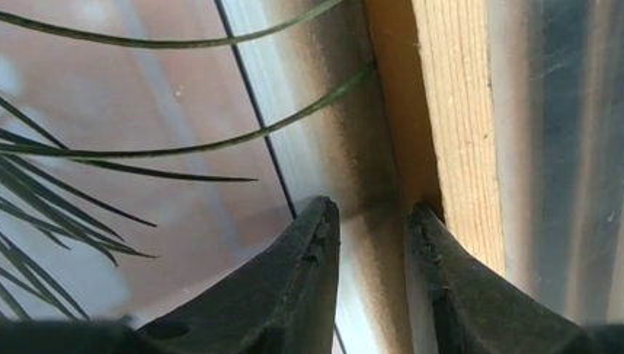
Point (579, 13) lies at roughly 146 mm from the camera.
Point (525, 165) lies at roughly 171 mm from the camera.
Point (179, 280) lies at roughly 145 mm from the camera.
